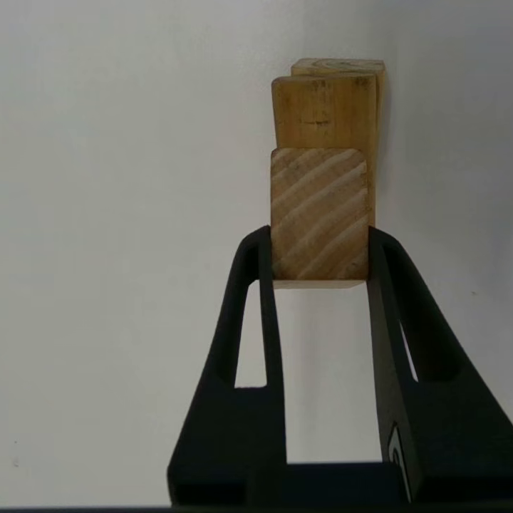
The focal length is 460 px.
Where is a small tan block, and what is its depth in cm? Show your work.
Pixel: (318, 175)
Opposite edges: (320, 148), (320, 279)
Size in the image = 279 − 148 = 131 px
Real size ≈ 3.3 cm
Depth = focal length × real size / size in the image = 460 × 3.3 / 131 = 11.6 cm
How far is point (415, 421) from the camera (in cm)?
7.3
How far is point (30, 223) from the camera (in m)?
0.22
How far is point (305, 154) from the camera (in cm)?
11.7
